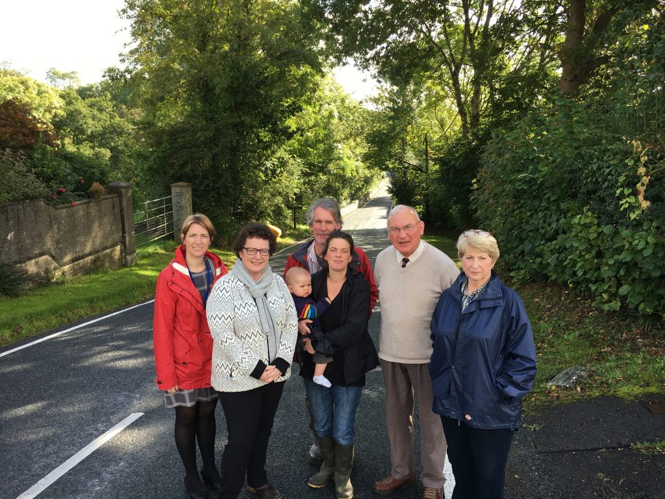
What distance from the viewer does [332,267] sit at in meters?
3.47

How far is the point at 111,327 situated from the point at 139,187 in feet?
57.9

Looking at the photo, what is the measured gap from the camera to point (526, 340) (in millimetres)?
2822

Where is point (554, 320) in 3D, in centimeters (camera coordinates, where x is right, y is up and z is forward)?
(337, -108, 741)

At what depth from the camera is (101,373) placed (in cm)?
615

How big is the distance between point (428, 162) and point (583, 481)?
32.2 metres

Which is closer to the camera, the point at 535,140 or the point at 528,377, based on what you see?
the point at 528,377

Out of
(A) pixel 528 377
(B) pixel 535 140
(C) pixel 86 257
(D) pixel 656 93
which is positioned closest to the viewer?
(A) pixel 528 377

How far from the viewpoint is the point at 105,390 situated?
560 centimetres

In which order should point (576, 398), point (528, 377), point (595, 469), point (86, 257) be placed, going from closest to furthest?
1. point (528, 377)
2. point (595, 469)
3. point (576, 398)
4. point (86, 257)

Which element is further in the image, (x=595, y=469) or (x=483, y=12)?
(x=483, y=12)

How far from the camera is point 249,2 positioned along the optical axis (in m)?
21.3

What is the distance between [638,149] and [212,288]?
5.28 m

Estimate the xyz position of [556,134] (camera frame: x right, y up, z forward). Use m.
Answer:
(3.77, 1.93, 8.25)

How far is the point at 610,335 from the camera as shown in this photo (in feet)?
20.9

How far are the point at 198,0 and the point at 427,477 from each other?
2211 cm

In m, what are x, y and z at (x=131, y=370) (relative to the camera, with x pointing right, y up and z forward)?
(-2.60, -1.56, 6.32)

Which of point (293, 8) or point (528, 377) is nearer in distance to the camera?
point (528, 377)

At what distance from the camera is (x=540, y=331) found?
731 cm

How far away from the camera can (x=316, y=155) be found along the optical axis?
110 feet

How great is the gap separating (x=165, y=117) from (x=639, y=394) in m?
25.8

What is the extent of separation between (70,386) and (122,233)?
9.66 meters

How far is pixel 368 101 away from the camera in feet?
117
